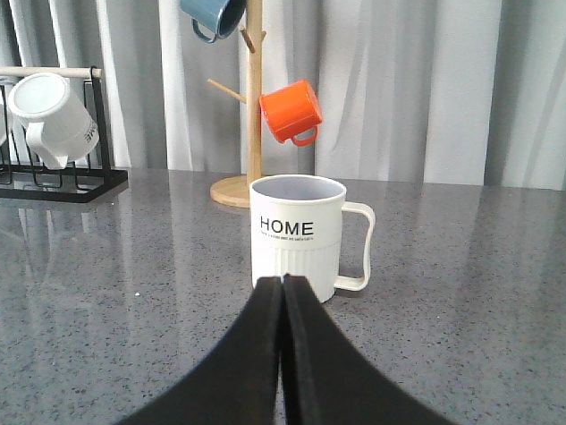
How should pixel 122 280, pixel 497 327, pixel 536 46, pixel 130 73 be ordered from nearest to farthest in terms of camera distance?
pixel 497 327 → pixel 122 280 → pixel 536 46 → pixel 130 73

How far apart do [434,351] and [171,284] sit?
234 millimetres

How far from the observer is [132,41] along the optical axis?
775 millimetres

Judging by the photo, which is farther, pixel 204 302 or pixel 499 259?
pixel 499 259

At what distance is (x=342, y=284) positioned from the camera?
1.269 ft

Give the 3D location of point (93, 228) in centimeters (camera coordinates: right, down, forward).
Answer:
(-23.0, 1.9, 53.6)

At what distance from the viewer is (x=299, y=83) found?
0.612 m

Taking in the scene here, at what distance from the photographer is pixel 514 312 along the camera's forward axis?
37.8 centimetres

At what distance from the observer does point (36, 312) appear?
366 mm

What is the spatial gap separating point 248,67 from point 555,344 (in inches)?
19.04

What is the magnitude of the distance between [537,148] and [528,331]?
1.490ft

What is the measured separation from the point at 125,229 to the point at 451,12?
55.4cm

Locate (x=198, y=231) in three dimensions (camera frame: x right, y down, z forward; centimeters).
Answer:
(-10.2, 2.3, 53.4)

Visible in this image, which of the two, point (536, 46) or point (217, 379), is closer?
point (217, 379)

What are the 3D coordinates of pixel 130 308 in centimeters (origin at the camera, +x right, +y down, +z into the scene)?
(-12.8, 8.0, 37.4)

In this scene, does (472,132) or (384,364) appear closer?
(384,364)

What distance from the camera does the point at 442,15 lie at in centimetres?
66.0

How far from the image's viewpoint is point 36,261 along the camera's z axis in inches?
17.75

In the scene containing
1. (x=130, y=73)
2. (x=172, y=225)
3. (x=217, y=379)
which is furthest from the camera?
(x=130, y=73)

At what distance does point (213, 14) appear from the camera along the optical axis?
58.3 centimetres

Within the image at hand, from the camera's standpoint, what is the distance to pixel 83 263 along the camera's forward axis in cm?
44.9

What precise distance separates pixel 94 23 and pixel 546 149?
30.74 inches

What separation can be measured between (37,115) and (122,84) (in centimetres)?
25.2
